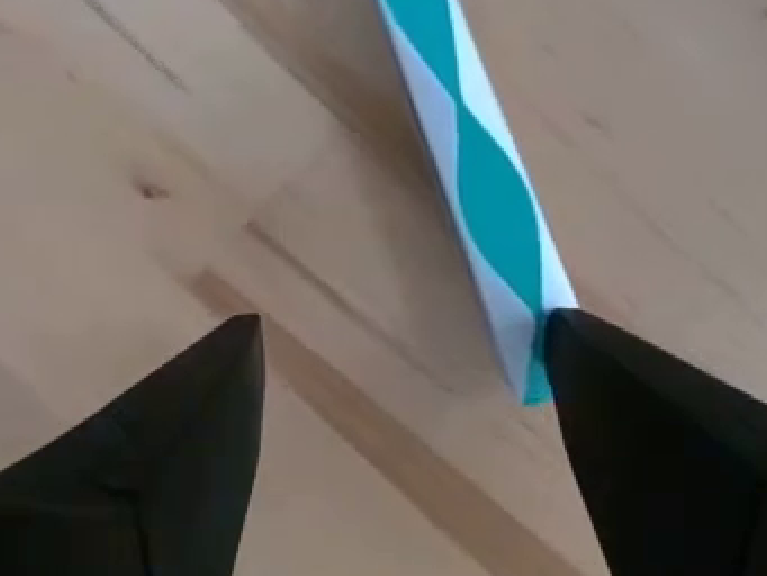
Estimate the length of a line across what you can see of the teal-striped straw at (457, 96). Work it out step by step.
Real size: about 1.1 cm
Edge pixels: (414, 111), (491, 85)
Apparent size = sqrt((491 - 414)^2 + (111 - 85)^2) = 81 px
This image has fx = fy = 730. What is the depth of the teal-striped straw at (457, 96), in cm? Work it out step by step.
Depth = focal length * real size / apparent size = 730 * 1.1 / 81 = 9.9 cm
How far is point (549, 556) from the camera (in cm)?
13.6
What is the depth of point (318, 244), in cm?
12.5
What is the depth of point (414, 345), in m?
0.13
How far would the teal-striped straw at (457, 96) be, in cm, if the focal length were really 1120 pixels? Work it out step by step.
Depth = focal length * real size / apparent size = 1120 * 1.1 / 81 = 15.2 cm
